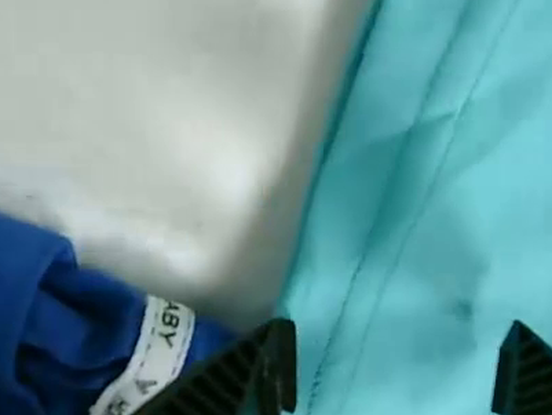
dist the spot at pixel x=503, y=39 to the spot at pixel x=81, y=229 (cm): 9.8
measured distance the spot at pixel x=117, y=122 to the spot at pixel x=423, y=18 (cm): 6.5
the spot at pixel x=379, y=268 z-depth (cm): 13.6
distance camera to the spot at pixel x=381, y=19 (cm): 12.5
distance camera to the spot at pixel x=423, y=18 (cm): 12.6
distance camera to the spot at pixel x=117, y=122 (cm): 13.0
